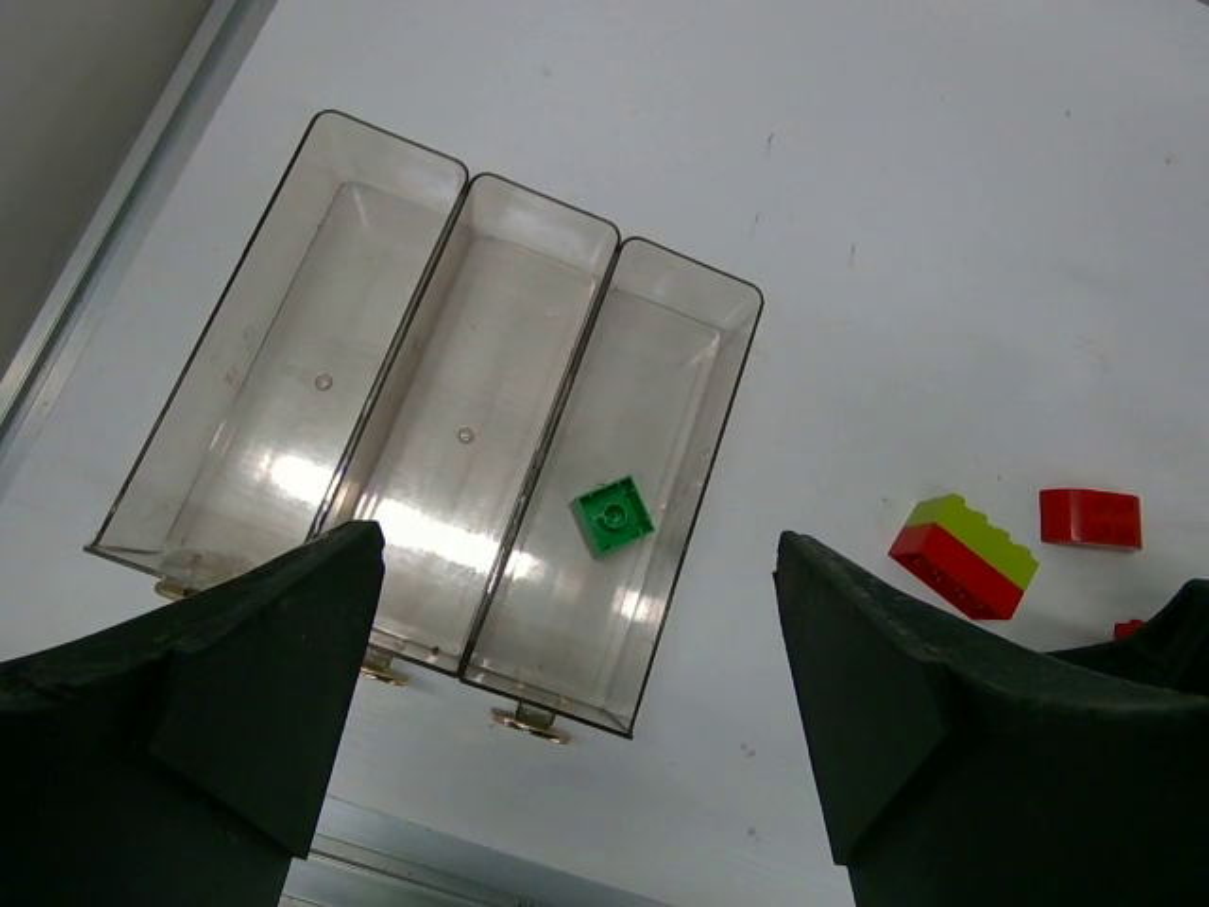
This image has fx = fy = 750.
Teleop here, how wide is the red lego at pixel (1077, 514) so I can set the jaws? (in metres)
Approximately 0.032 m.

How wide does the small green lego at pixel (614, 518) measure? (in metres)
Something like 0.033 m.

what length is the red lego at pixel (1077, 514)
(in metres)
0.055 m or so.

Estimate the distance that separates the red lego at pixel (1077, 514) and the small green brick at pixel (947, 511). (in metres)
Looks like 0.097 m.

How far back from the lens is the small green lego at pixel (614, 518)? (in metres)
The small green lego at pixel (614, 518) sits about 0.386 m away.

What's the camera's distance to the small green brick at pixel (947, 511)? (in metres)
About 0.399 m from the camera.

